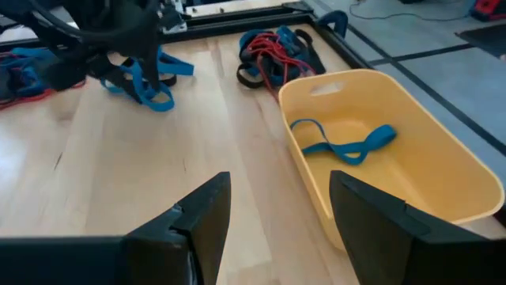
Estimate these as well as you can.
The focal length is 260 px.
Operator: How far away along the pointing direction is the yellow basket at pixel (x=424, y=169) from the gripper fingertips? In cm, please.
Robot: Depth-wise, along the approach, the yellow basket lies in front of the fingers by 15.6 cm.
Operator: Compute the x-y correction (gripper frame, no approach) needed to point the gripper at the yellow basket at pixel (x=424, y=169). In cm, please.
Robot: In the gripper's frame, pointing the fingers straight at the yellow basket at pixel (x=424, y=169) calls for a shift of 17.8 cm to the right and 7.1 cm down.
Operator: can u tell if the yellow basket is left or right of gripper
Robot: To bring the tool in line with the yellow basket, nudge it right.
